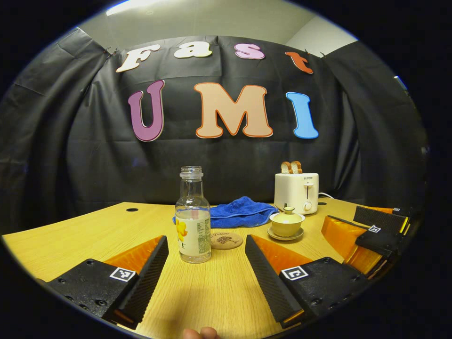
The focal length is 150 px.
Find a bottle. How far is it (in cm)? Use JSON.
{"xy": [192, 206], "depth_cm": 22.9}
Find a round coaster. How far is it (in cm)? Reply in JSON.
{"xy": [226, 240], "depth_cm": 32.6}
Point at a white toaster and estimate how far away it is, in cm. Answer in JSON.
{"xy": [297, 186], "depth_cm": 41.4}
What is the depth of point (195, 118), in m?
0.614
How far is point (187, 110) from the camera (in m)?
0.609
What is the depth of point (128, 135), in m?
0.636
